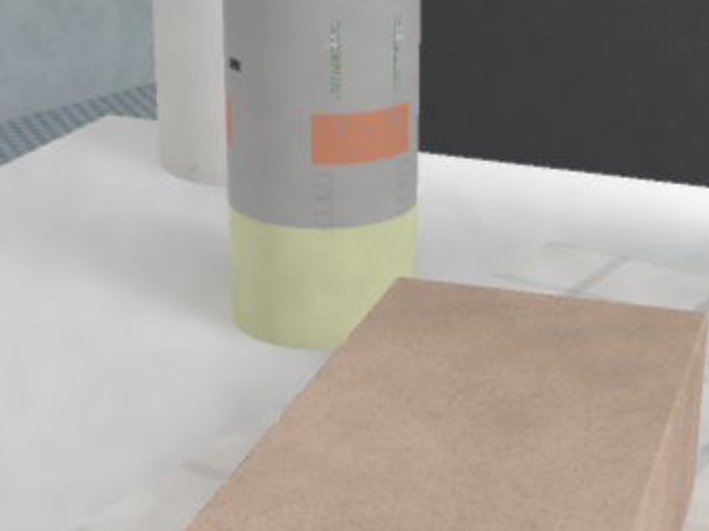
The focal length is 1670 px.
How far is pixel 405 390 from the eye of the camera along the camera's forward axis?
1.219ft

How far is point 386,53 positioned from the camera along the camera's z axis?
494mm

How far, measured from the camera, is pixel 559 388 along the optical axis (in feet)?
1.222

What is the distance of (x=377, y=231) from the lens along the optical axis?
20.14 inches

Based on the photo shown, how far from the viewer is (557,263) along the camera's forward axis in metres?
0.592

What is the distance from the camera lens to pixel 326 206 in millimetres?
503
